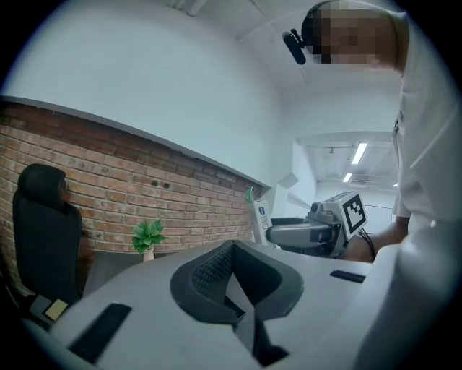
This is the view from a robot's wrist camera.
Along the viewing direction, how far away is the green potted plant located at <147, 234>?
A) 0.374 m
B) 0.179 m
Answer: A) 0.374 m
